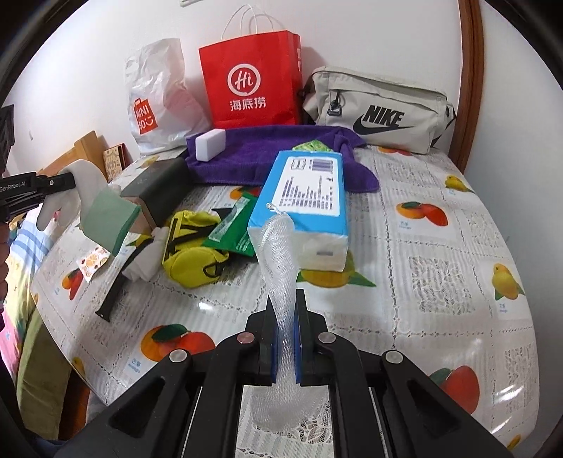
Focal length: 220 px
How far are point (223, 252) and point (257, 358) from each other, in mm? Roughly is fine. Number only.

159

Which object lies further away from the lens, point (257, 358) or point (223, 252)?

point (223, 252)

Estimate depth: point (177, 352). Use mm. Roughly is fine. Number only.

62

How far does point (464, 254) lie from the point of view of this shot, in mm? Roughly is fine. Number only.

210

What distance separates point (217, 135) from the camera, in mm? Roughly is fine. Number only.

403

Tell me the distance between point (217, 135) and point (471, 238). Use mm. Roughly is fine. Number only.

495

